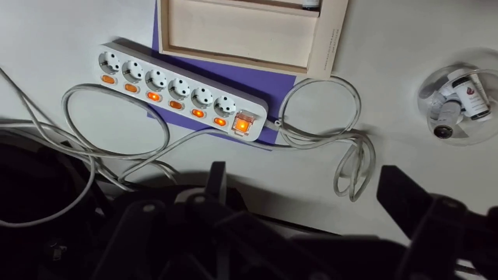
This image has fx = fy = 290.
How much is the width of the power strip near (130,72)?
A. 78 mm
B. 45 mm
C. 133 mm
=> A. 78 mm
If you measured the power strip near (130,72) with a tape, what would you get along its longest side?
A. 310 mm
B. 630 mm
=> A. 310 mm
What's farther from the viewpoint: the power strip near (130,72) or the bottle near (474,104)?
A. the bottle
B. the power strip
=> B. the power strip
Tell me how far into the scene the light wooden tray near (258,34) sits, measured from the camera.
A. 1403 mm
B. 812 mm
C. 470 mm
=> C. 470 mm
